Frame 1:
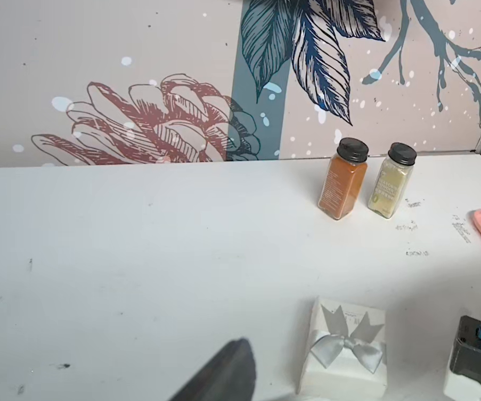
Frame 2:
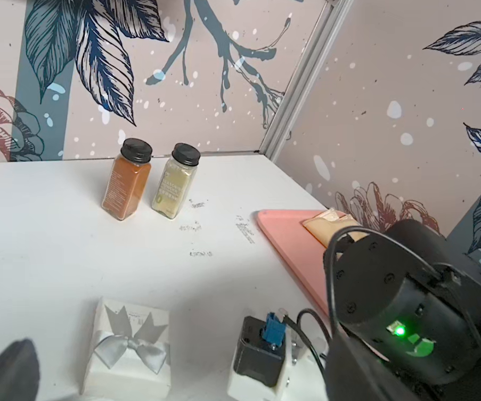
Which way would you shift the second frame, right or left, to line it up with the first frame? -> right
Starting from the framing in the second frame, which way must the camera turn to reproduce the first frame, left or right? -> left
